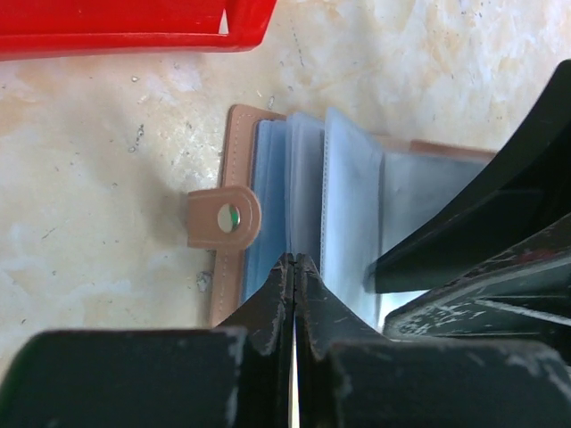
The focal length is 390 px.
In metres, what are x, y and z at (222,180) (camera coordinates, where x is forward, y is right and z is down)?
(0.167, -0.027, -0.014)

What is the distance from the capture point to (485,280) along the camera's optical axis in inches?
5.22

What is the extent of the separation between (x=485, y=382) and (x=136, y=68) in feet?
0.494

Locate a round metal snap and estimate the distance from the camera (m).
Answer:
(226, 217), 0.149 m

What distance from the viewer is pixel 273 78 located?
6.95 inches

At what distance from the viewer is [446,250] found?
164mm

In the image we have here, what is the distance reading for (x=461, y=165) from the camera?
0.228 meters

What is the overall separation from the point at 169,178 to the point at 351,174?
83mm

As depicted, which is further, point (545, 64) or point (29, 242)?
point (545, 64)

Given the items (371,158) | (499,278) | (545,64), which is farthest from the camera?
(545,64)

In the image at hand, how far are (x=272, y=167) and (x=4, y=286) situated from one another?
110 millimetres

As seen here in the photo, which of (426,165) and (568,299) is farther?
(426,165)

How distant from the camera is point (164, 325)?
0.524 feet

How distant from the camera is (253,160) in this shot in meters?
0.175

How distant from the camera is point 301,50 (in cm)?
18.3

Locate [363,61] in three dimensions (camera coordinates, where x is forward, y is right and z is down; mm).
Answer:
(206, 42, -82)

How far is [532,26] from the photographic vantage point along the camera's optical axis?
302 millimetres

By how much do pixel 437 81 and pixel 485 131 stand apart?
0.222 ft
